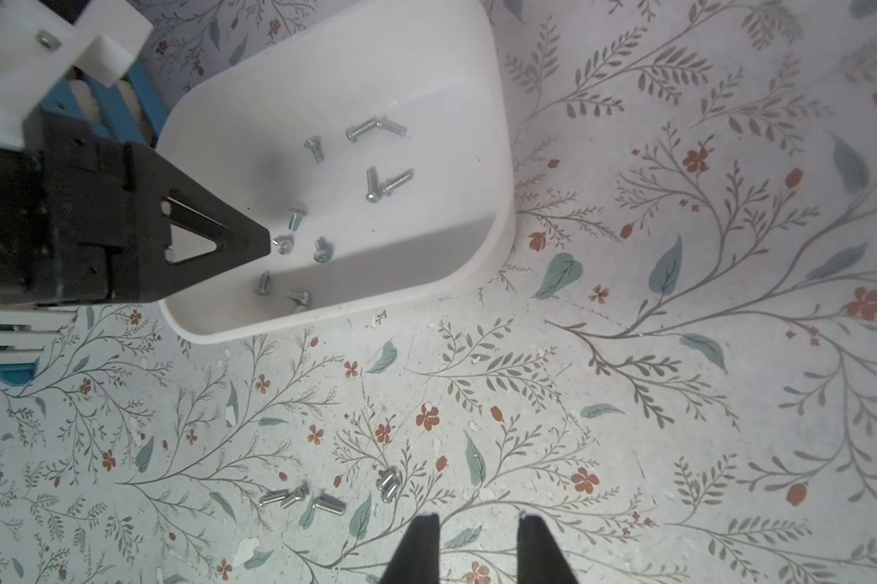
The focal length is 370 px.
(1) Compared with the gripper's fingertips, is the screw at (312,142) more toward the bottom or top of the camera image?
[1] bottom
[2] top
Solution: 2
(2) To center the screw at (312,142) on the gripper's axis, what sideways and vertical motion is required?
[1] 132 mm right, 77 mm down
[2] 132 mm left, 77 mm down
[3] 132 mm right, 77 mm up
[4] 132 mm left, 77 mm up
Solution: 4
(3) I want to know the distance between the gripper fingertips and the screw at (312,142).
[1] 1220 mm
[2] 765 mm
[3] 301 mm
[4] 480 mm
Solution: 3
